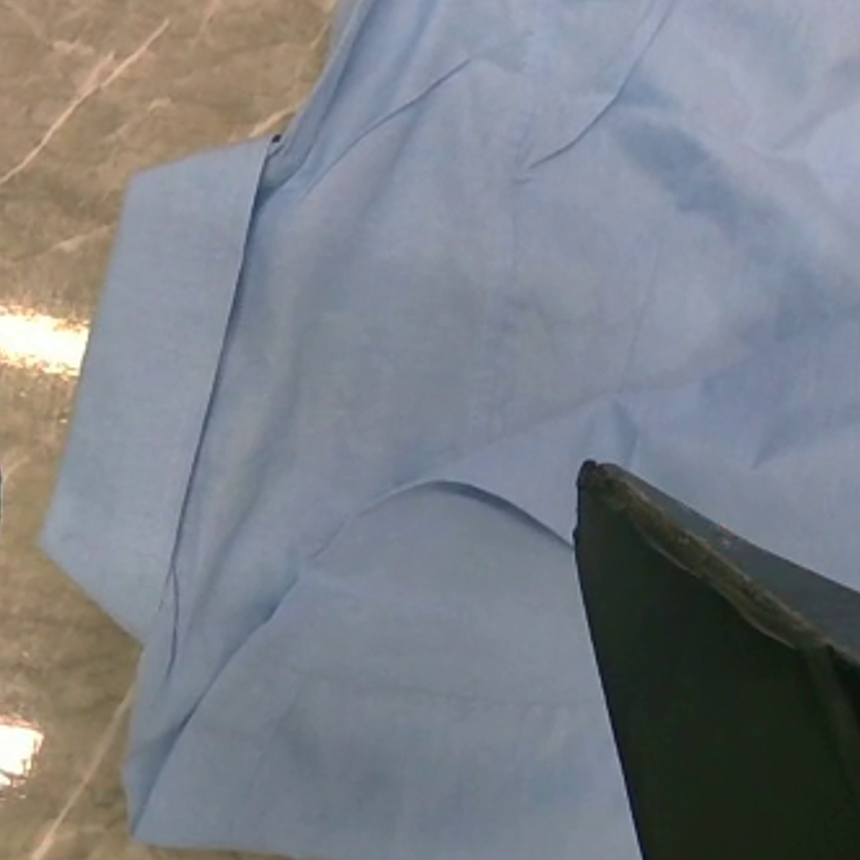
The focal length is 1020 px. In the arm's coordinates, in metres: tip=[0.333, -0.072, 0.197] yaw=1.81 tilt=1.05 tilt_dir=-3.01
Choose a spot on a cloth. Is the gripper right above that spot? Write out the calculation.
Cloth: pixel (716, 164)
Where the gripper would land: (204, 500)
Gap right in the image ~ 0.183 m
Gap up in the image ~ 0.126 m
Image right, in the arm's axes = (cos(yaw), sin(yaw)) = (cos(1.81), sin(1.81)) = (-0.237, 0.972)
Image up, in the arm's axes = (-sin(yaw), cos(yaw)) = (-0.972, -0.237)
Move = gap right * image right + gap up * image up = 0.183 * (-0.237, 0.972) + 0.126 * (-0.972, -0.237) = (-0.166, 0.148) m
New position = tip + move = (0.333, -0.072) + (-0.166, 0.148) = (0.167, 0.076) m
Distance to move = sqrt((-0.166)**2 + 0.148**2) = 0.222 m
Lined up (within 0.02 m)? 0.222 >= 0.02, so no
